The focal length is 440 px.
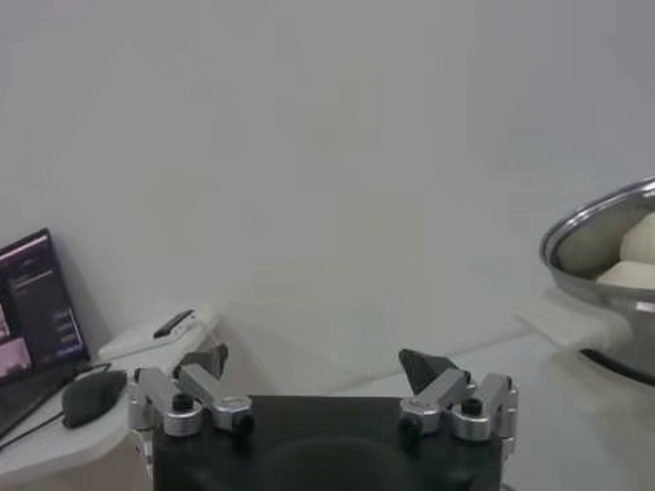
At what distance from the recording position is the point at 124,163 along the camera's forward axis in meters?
0.724

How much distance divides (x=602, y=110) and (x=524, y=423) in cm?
43.6

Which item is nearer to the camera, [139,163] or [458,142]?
[458,142]

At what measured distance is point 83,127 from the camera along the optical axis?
28.35 inches

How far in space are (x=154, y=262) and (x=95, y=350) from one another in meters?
0.219

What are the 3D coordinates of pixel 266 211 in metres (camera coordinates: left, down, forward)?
(0.101, -0.055, 0.712)

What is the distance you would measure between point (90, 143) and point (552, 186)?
743mm

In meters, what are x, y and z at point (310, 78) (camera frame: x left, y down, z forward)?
(0.028, -0.253, 0.664)

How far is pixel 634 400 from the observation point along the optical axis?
0.333m

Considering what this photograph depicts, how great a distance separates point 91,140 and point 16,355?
432mm

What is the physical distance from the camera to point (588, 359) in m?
0.367

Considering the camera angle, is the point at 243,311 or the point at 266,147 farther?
the point at 243,311

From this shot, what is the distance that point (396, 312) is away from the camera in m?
0.721

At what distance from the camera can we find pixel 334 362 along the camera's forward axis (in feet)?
2.462

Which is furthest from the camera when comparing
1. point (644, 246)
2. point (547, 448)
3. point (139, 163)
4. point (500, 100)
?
point (139, 163)

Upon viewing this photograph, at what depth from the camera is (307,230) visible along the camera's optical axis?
27.97 inches

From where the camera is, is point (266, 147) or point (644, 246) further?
point (266, 147)

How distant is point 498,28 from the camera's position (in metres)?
0.623

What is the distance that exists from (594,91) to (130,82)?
2.285 ft

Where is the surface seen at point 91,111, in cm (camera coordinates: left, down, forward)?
(40.0, -22.6, 71.3)

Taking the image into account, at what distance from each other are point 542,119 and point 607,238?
242mm

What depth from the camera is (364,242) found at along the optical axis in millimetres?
704

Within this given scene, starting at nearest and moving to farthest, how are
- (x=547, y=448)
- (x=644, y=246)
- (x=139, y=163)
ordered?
1. (x=644, y=246)
2. (x=547, y=448)
3. (x=139, y=163)
